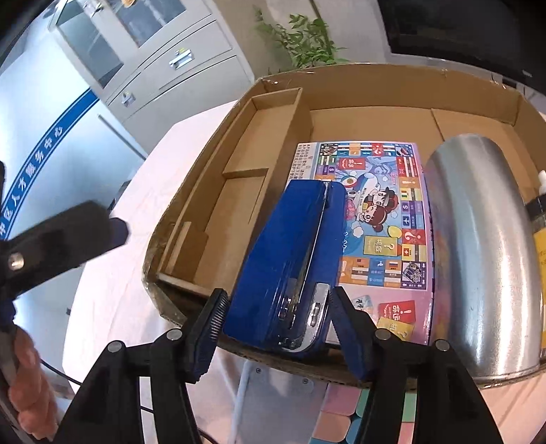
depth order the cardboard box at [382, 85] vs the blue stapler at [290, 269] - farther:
cardboard box
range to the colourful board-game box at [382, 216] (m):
0.143
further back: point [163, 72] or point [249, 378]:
point [163, 72]
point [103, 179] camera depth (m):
0.940
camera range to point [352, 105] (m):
0.279
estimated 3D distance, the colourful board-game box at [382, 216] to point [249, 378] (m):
0.168
